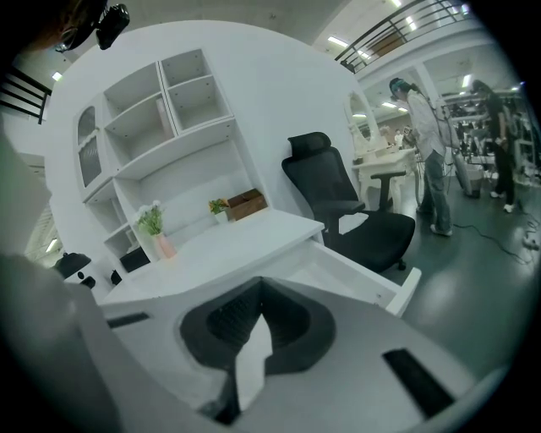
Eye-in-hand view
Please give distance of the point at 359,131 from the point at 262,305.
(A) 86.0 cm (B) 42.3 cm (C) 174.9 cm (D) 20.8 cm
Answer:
(C) 174.9 cm
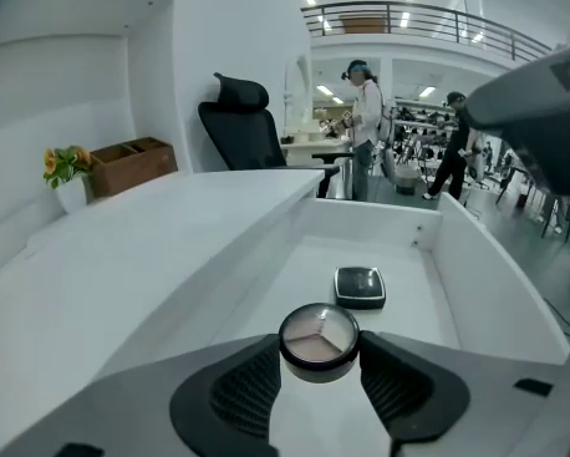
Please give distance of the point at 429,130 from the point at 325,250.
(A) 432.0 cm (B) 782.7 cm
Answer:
(A) 432.0 cm
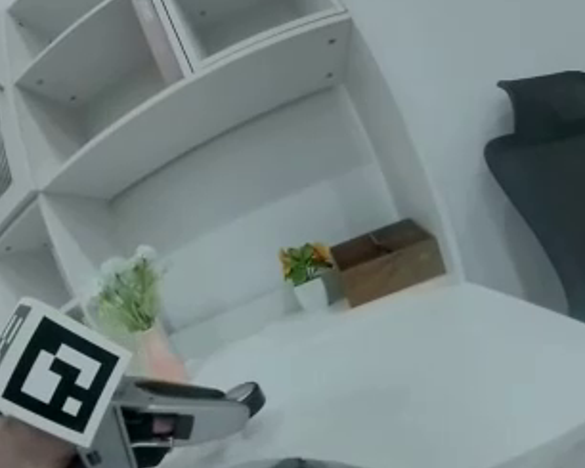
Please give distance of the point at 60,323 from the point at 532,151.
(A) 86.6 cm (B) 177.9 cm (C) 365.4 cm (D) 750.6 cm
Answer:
(A) 86.6 cm
